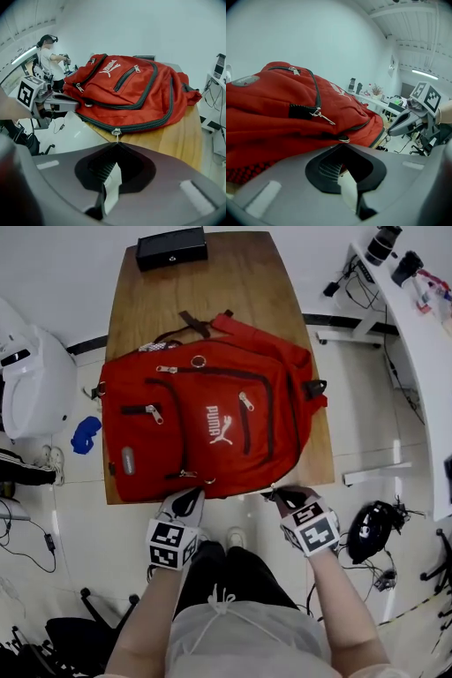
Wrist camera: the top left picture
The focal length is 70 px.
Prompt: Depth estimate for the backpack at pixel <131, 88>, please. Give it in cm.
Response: approximately 15.0 centimeters

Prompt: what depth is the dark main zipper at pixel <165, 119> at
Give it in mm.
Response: approximately 104 millimeters

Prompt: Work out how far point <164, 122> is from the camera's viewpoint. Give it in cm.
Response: approximately 10.4 centimeters

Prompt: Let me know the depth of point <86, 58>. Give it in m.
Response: approximately 1.228 meters

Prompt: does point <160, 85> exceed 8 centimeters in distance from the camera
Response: yes

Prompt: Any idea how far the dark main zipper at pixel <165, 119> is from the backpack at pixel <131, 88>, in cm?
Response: approximately 10.1 centimeters

